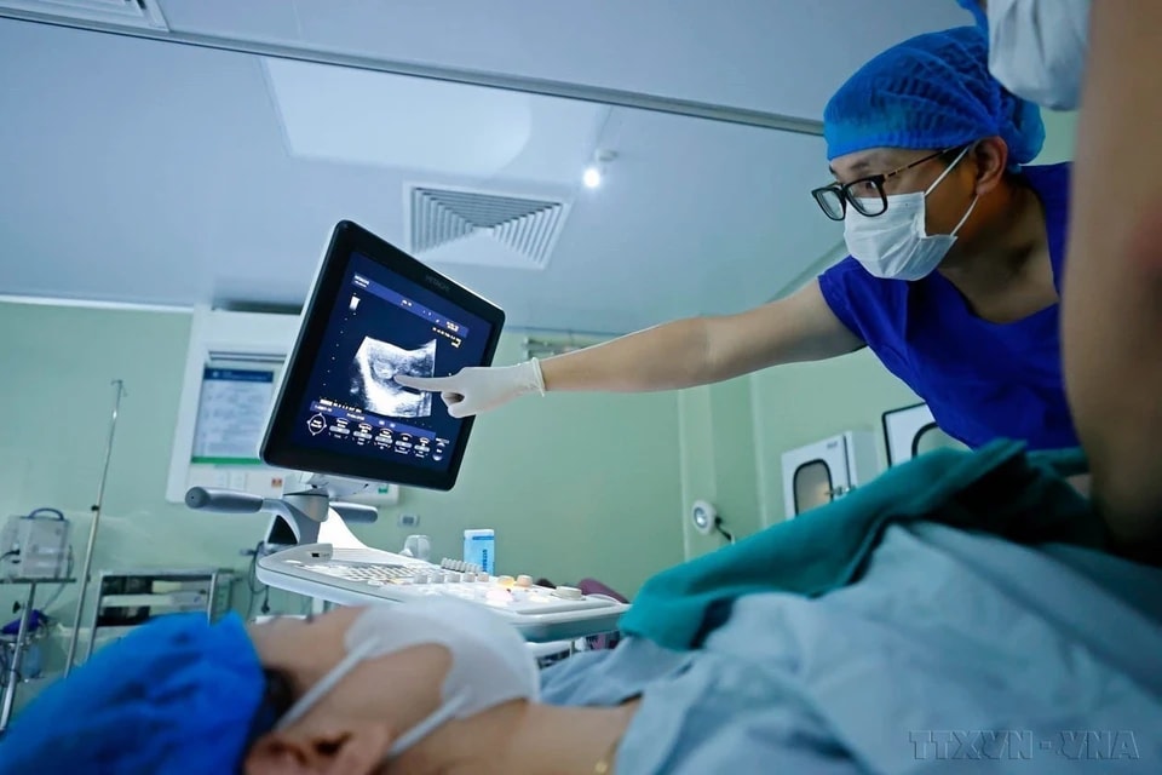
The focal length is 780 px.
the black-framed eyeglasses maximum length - 176 millimetres
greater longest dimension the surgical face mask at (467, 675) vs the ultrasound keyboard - the ultrasound keyboard
